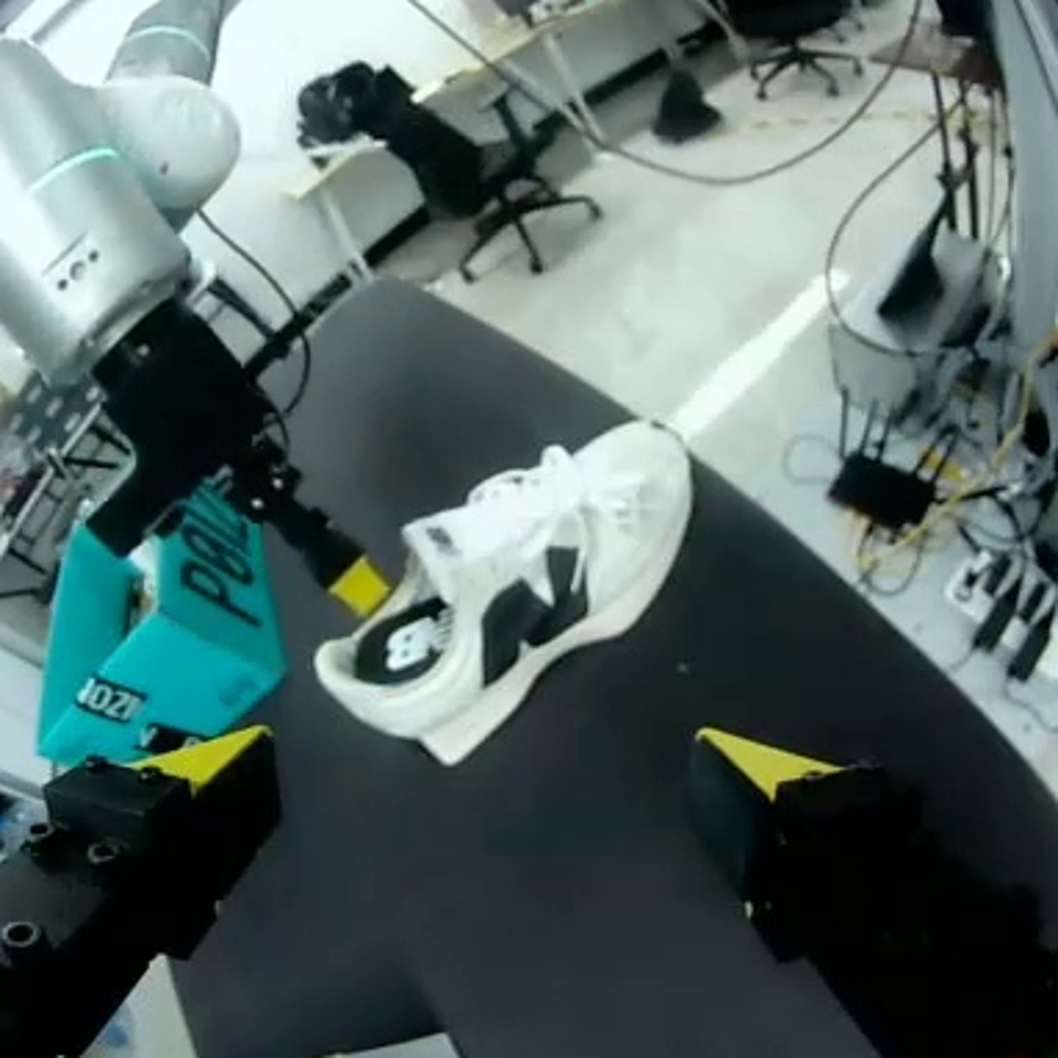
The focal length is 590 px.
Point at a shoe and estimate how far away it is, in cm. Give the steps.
Pixel: (555, 555)
Edges: (350, 709), (683, 447)
Apparent size = √((683 - 350)² + (709 - 447)²) = 424 px
Actual size ≈ 28.2 cm
Depth = focal length · actual size / apparent size = 590 · 28.2 / 424 = 39.2 cm
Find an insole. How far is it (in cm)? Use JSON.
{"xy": [408, 641], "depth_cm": 37.7}
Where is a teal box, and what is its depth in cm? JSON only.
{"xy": [137, 693], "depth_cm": 46.9}
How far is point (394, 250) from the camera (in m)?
3.14
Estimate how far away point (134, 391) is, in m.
0.23
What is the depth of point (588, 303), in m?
1.92
